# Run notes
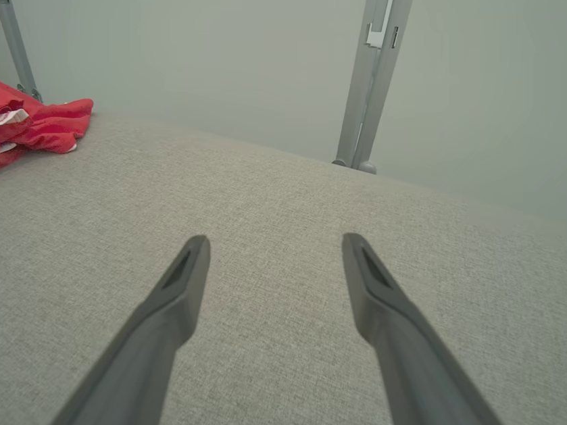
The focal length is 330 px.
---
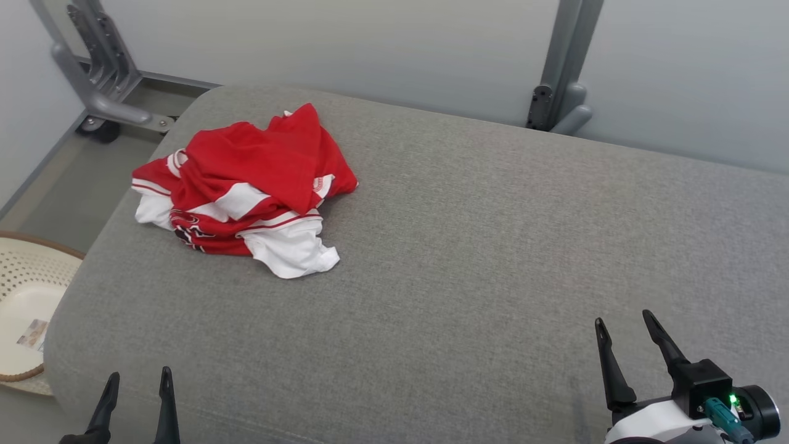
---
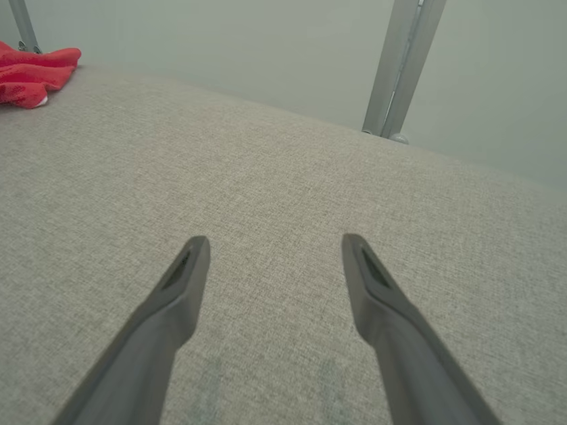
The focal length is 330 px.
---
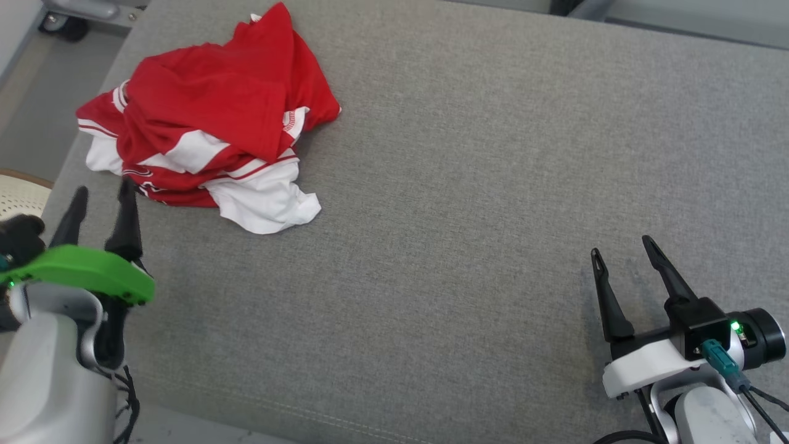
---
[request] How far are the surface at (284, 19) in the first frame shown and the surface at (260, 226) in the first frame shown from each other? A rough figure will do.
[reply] 48 cm
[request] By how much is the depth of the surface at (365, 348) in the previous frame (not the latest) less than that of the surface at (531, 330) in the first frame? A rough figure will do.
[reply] 8 cm
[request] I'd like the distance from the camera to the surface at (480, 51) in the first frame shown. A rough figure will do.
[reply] 52 cm
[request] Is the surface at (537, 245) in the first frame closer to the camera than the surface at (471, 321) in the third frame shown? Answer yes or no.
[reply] No
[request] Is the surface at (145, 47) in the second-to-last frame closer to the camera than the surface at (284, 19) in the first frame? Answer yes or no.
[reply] No
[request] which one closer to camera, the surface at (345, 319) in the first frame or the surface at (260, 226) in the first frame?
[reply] The surface at (345, 319) in the first frame
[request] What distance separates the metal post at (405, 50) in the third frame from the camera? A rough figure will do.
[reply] 53 cm
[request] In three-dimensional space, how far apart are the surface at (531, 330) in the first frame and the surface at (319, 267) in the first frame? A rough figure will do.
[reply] 15 cm
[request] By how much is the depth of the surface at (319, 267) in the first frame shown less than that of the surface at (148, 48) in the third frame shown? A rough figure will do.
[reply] 46 cm
